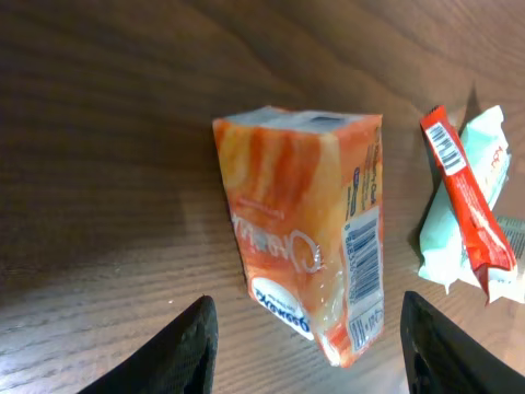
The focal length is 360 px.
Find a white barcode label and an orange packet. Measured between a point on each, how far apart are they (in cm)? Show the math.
White barcode label: at (445, 149), depth ~ 22.4 cm
Orange packet: at (300, 158), depth ~ 9.0 cm
Offset in the image plane ~ 9.3 cm
Depth offset = 22.4 - 9.0 = 13.4 cm
Straight-line distance = sqrt(offset in the image plane**2 + depth offset**2) = sqrt(9.3**2 + 13.4**2) = 16.3 cm
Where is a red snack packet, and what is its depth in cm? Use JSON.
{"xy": [492, 257], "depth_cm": 24.6}
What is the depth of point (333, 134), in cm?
8.6
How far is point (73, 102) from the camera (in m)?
0.088
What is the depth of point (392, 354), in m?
0.264
